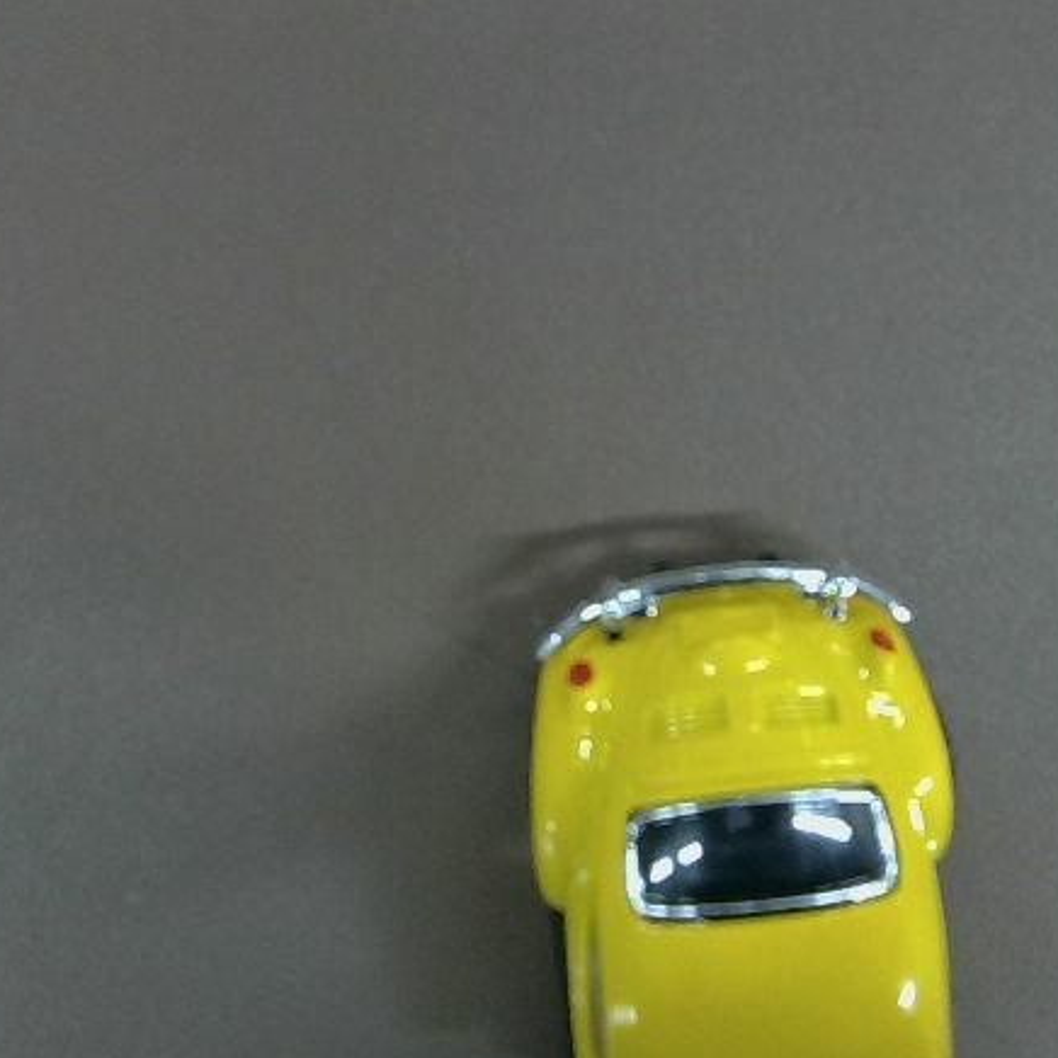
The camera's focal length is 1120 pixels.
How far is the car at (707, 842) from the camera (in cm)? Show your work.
Actual span ≈ 4.3 cm
Endpoints: (532, 845), (949, 839)
Apparent span = √((949 − 532)² + (845 − 839)²) = 417 px
Depth = focal length × actual span / apparent span = 1120 × 4.3 / 417 = 11.5 cm
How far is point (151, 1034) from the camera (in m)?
0.146
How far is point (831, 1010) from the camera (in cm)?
10.3
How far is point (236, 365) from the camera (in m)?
0.124
